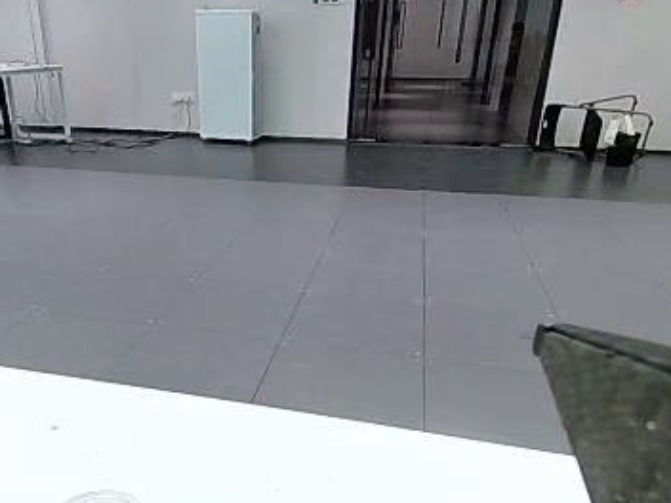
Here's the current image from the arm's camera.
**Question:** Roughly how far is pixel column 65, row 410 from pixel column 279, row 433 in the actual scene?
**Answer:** 6.0 in

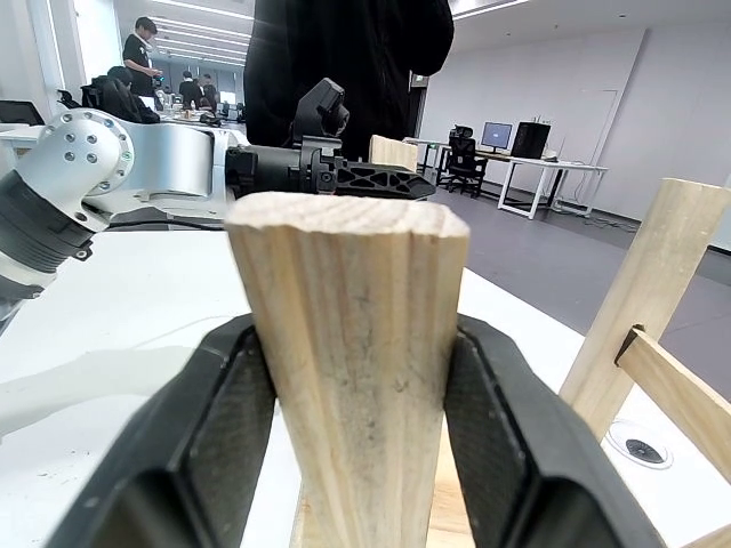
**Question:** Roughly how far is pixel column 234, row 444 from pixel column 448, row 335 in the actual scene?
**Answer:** 1.8 in

